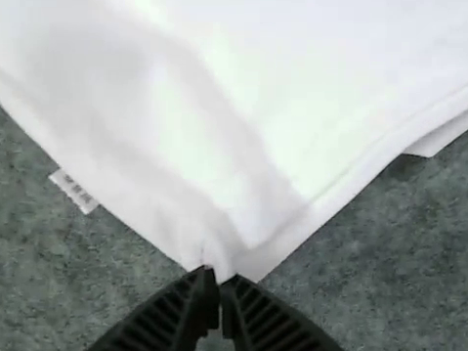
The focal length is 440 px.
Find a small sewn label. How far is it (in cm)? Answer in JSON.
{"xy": [75, 190], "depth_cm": 16.9}
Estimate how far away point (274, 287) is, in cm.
18.5
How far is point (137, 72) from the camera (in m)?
0.141
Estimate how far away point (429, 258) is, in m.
0.176
